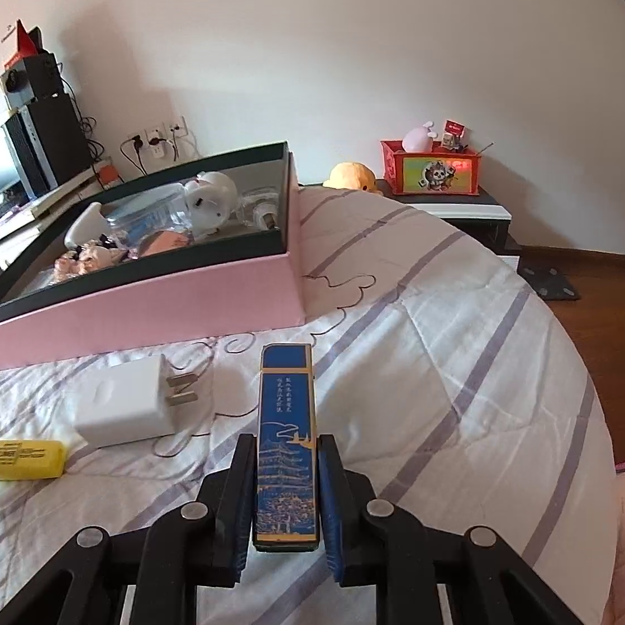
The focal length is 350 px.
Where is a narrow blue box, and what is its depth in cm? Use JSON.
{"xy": [285, 524], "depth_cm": 8.8}
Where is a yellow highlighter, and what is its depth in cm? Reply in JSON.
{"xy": [5, 458], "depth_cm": 14.0}
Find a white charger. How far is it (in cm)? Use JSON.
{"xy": [127, 402], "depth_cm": 14.5}
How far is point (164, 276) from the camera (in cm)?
16.4
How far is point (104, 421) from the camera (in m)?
0.14
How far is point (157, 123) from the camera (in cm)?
101.9
